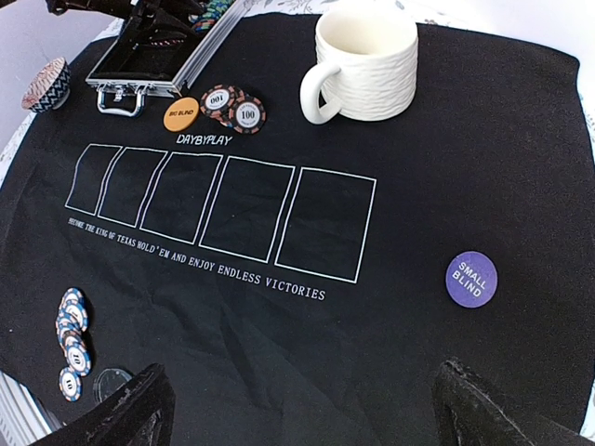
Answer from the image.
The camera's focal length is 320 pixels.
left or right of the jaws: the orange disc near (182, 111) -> left
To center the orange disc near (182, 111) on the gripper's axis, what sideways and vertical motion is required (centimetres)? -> left by 14.0; up by 5.8
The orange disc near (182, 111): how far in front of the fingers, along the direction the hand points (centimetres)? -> 31.0
